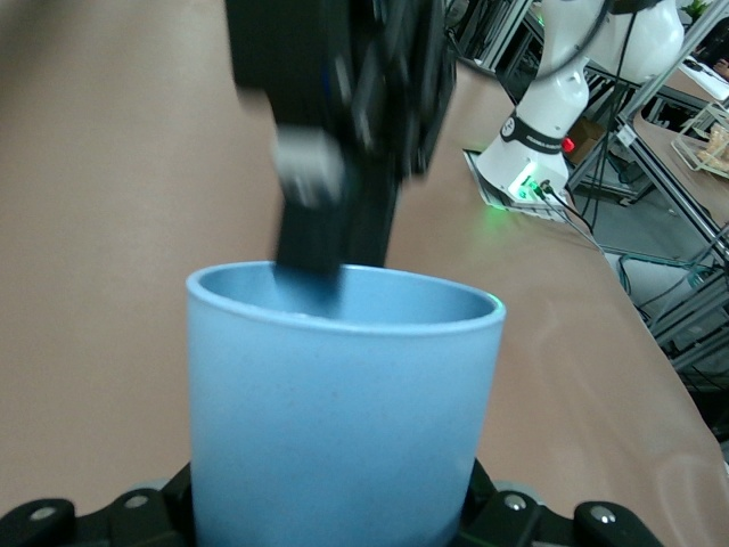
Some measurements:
> is the spot at (567,437) behind the spot at (411,500) depth-wise
yes
> What's the range from the camera to the spot at (319,455)?
9.0 cm
> Identify whichever of the spot at (33,345) and the spot at (570,405) lies farther from the camera.
the spot at (570,405)
